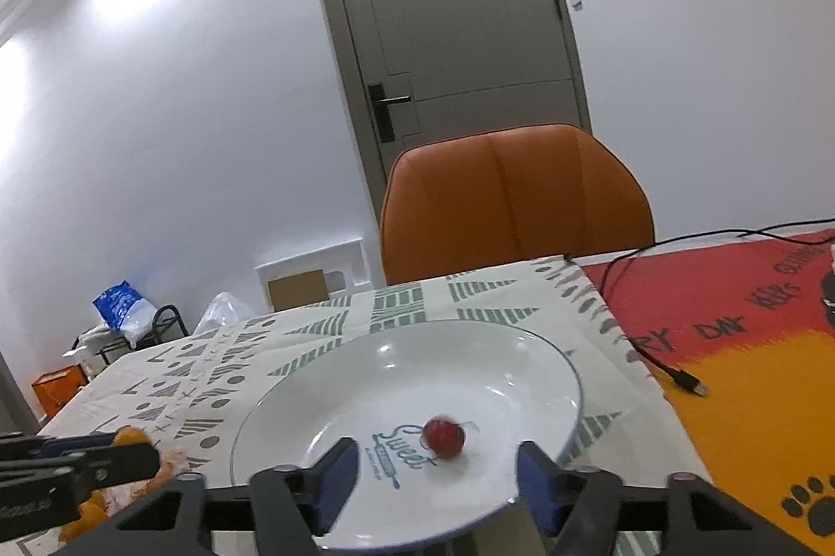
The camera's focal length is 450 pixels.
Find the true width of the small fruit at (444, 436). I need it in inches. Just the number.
1.0
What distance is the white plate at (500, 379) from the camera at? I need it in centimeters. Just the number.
29.7
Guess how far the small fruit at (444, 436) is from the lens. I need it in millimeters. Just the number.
249
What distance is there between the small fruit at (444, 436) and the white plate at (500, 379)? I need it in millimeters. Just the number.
68
